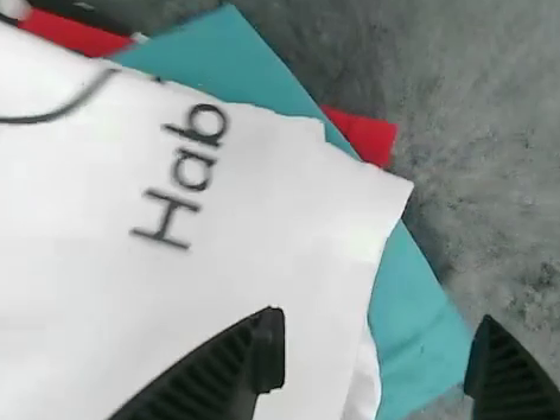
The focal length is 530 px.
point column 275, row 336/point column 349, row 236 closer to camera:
Point column 275, row 336.
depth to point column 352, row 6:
23.6 centimeters.
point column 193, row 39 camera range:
20.8 centimeters.
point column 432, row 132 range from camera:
23.7 centimeters.
